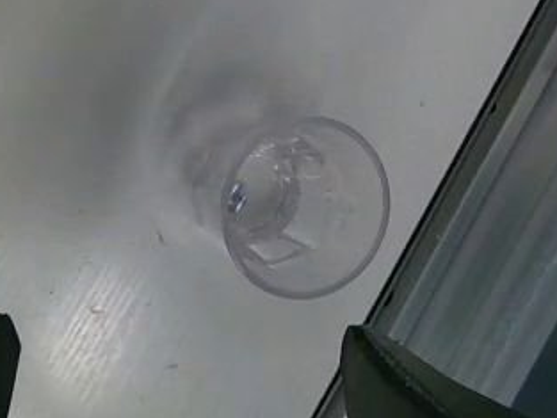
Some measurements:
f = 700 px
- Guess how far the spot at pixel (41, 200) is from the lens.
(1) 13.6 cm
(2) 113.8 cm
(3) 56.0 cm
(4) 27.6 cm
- (4)
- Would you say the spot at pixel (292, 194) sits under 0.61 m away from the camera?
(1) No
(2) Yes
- (2)
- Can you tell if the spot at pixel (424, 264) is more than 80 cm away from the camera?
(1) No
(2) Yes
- (1)
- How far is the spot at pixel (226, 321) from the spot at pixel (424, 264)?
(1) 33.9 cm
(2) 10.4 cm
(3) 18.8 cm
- (2)
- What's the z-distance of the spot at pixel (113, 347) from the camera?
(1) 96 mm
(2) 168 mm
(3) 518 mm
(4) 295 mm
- (4)
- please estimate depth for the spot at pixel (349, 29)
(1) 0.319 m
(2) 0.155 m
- (1)
